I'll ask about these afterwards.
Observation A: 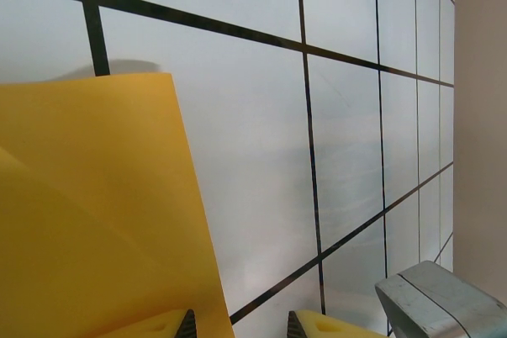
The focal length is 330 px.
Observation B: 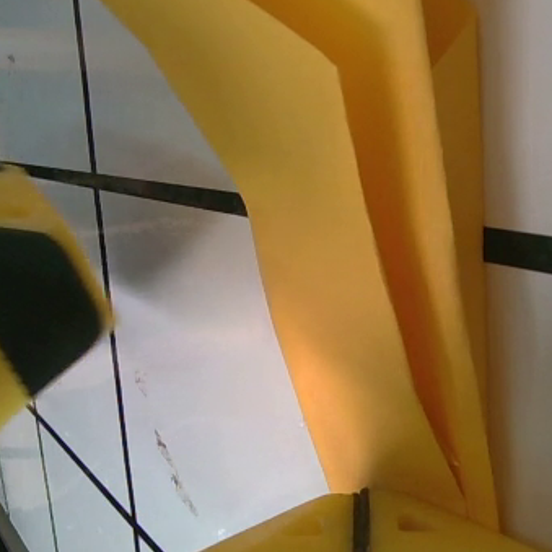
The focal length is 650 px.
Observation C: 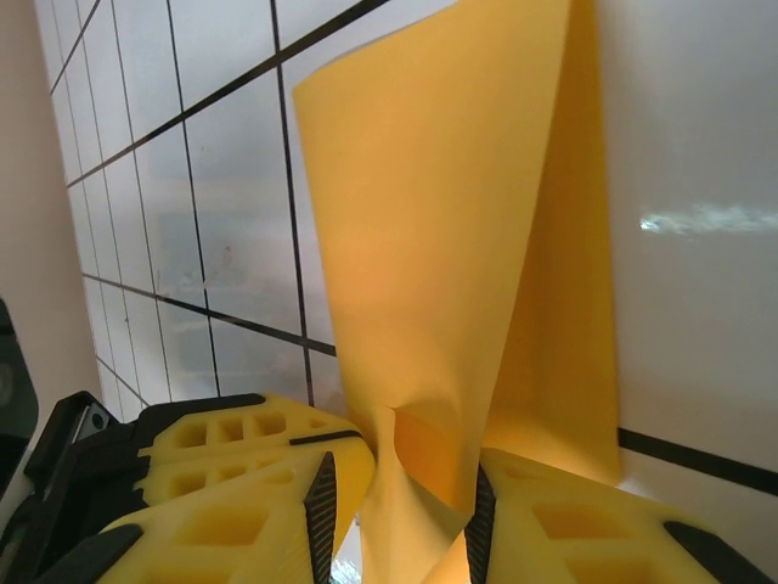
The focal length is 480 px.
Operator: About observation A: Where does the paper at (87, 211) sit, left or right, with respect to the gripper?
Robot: Left
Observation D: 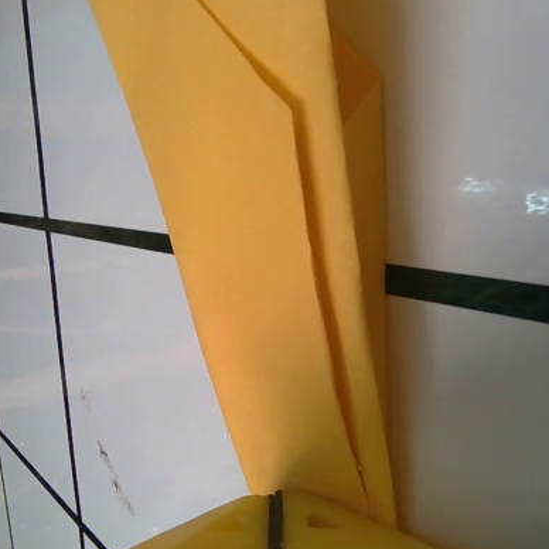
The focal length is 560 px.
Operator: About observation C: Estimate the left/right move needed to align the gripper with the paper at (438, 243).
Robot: 10mm right
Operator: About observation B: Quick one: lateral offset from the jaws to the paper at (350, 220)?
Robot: 2mm left
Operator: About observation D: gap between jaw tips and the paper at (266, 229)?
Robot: 50mm
